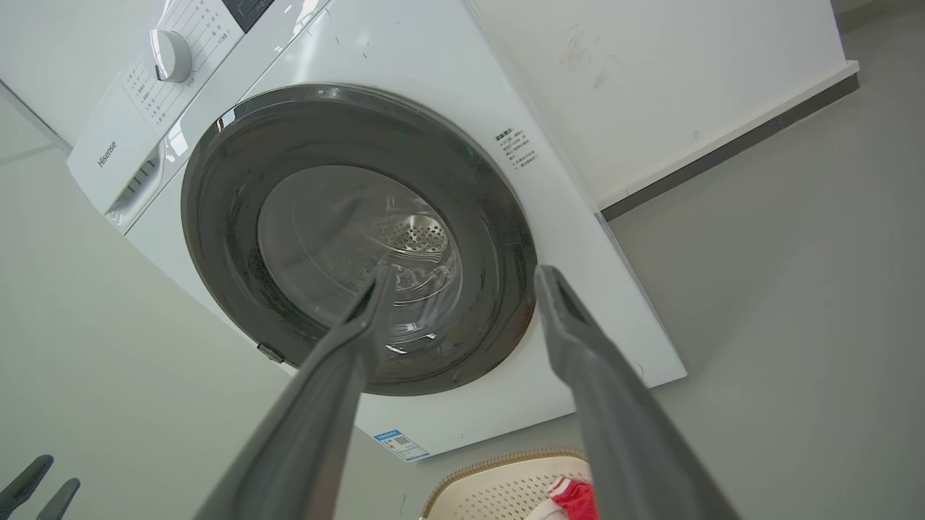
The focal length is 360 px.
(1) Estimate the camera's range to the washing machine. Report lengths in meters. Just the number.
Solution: 0.400
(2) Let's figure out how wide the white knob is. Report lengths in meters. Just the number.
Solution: 0.042
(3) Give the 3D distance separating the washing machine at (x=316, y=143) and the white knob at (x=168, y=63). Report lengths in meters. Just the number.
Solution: 0.184
